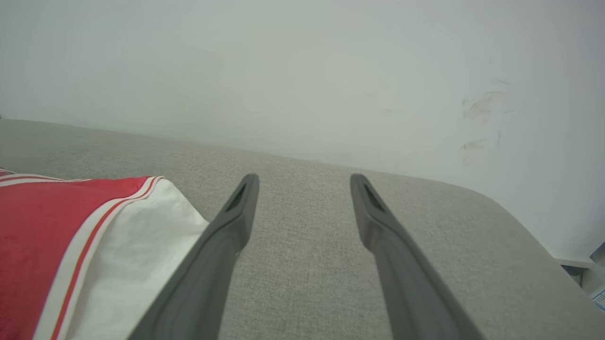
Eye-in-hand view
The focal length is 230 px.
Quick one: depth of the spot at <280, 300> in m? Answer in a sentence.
Looking through the camera, the spot at <280, 300> is about 0.187m away.

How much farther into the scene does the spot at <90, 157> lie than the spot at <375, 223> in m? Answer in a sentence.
The spot at <90, 157> sits deeper in the scene than the spot at <375, 223>, by 0.253m.

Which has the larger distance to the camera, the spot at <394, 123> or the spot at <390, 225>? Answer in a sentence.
Checking the spot at <394, 123> against the spot at <390, 225>, the farther from the camera turns out to be the spot at <394, 123>.

